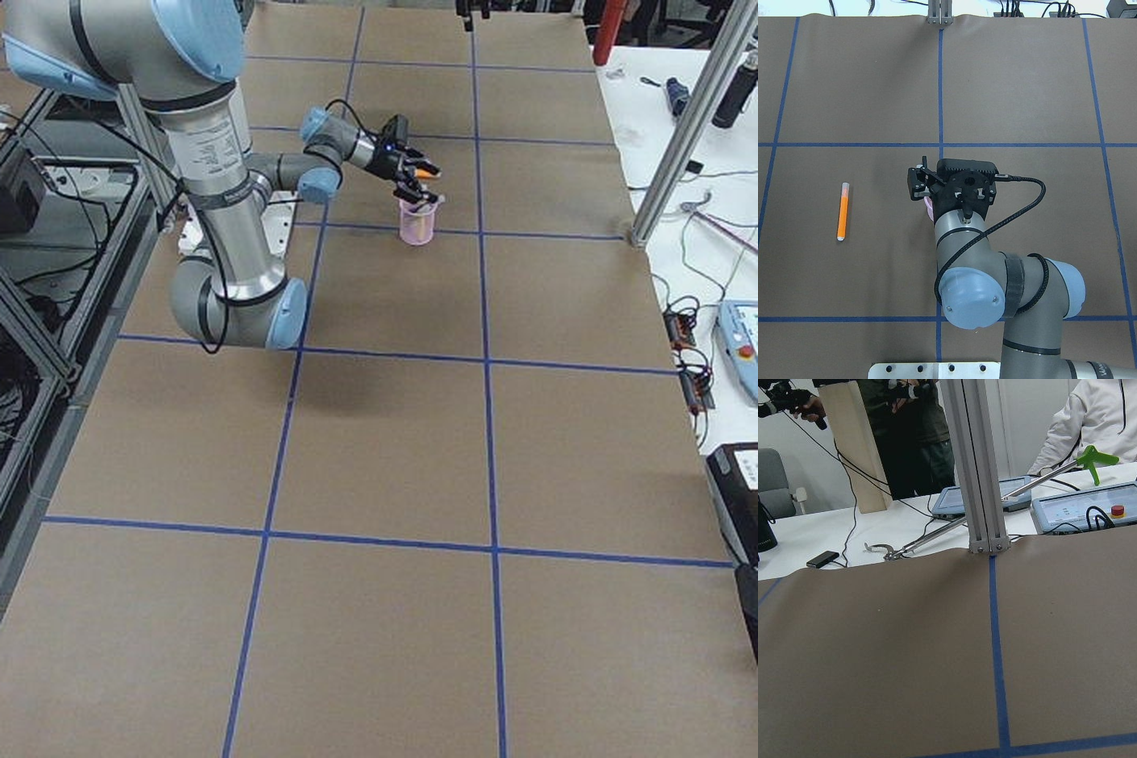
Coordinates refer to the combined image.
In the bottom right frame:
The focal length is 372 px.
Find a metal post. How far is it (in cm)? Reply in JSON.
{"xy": [975, 476], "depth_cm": 57.5}
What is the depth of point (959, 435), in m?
0.543
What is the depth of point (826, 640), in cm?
50.5
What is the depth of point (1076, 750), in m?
0.316
